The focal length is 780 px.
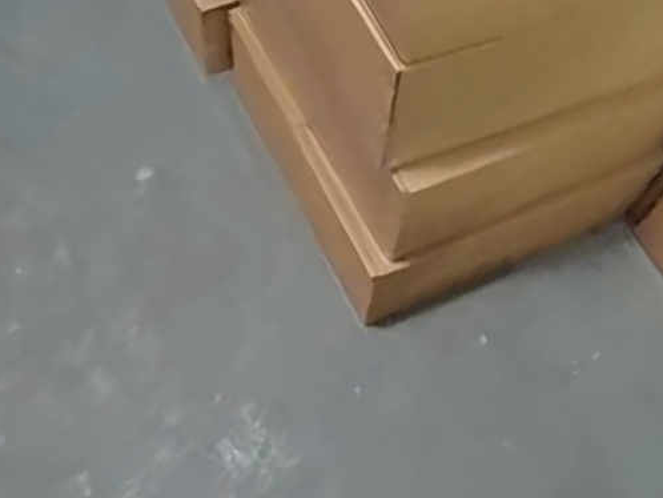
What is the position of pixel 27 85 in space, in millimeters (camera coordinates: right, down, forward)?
(-668, -358, 1737)

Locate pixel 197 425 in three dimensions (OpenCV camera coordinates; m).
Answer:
(-0.234, 0.309, 1.375)

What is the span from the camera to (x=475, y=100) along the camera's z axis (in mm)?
1066

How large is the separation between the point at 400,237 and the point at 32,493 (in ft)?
2.449

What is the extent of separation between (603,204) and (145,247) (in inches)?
34.79

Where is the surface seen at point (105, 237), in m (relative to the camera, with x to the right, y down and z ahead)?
(-0.448, -0.022, 1.566)

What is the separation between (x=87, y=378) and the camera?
1393mm

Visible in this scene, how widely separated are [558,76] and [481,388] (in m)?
0.590

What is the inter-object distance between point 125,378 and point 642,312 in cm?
95.0

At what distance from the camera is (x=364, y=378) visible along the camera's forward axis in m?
1.422

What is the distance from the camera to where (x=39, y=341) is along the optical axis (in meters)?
1.450

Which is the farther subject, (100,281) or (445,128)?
(100,281)

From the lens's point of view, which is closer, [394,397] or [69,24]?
[394,397]

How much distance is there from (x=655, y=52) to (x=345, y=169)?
1.642 ft

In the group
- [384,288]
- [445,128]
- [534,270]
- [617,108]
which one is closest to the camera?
[445,128]

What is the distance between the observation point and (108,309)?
4.857 feet

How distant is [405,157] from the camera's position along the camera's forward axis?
3.634 feet

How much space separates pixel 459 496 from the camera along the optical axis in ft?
4.336

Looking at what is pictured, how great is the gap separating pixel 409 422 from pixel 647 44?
0.726 m

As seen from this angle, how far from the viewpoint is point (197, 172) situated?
1611mm

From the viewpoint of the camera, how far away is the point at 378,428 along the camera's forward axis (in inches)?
54.05

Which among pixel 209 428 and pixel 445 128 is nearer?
pixel 445 128

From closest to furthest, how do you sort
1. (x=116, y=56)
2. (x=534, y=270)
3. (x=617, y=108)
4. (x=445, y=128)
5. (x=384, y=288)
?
(x=445, y=128), (x=617, y=108), (x=384, y=288), (x=534, y=270), (x=116, y=56)
